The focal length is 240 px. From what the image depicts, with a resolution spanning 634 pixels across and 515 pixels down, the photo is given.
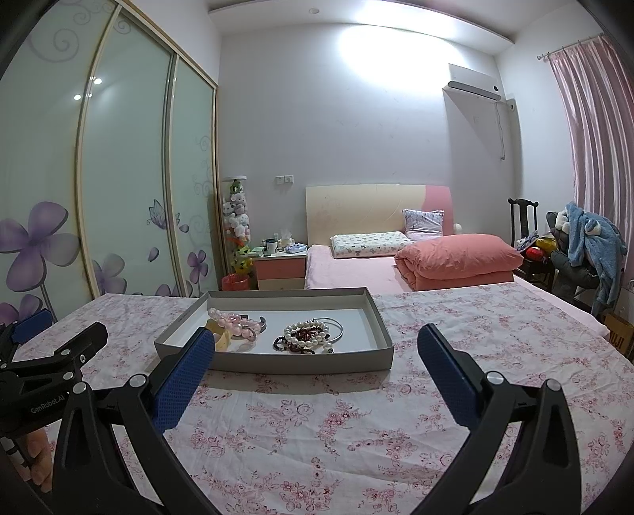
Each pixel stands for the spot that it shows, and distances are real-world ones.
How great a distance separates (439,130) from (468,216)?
973 mm

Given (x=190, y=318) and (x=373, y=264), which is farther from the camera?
(x=373, y=264)

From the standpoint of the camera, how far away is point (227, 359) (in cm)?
27.0

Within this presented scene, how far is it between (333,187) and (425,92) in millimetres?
1523

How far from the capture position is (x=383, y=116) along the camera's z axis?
6.798 ft

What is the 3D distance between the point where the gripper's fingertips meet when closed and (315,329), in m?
0.247

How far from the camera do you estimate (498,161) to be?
212.1 centimetres

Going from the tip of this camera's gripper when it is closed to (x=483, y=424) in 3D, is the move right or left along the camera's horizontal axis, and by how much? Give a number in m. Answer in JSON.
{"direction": "right", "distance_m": 0.043}

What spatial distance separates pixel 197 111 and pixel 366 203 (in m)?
1.784

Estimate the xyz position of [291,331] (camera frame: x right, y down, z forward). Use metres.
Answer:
(-0.038, 0.113, 0.359)

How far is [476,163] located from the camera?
2143 millimetres

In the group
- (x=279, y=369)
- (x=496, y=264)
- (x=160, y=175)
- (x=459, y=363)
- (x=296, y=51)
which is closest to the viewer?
(x=459, y=363)

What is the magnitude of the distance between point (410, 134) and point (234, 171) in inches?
70.75

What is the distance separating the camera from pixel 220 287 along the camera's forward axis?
7.457 ft

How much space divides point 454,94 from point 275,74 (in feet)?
6.432

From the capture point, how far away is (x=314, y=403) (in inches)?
8.94

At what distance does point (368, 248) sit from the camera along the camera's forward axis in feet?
6.099

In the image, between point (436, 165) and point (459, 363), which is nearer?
point (459, 363)

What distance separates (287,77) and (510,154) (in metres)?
2.721

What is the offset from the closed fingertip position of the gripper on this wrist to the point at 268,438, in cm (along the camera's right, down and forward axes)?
(-4.6, 13.4, 5.1)

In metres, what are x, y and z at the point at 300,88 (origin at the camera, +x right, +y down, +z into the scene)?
(-0.164, -1.680, 2.012)

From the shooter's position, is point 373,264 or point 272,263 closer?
point 373,264

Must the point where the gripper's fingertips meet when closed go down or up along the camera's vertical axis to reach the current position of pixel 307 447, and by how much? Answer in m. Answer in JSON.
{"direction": "down", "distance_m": 0.134}

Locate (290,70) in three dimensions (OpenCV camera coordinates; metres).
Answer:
(-0.267, -1.917, 1.959)

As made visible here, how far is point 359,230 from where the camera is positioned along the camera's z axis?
7.382 ft

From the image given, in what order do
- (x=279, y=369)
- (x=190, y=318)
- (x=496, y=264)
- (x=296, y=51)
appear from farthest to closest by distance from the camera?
(x=296, y=51) → (x=496, y=264) → (x=190, y=318) → (x=279, y=369)

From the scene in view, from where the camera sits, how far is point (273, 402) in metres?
0.230
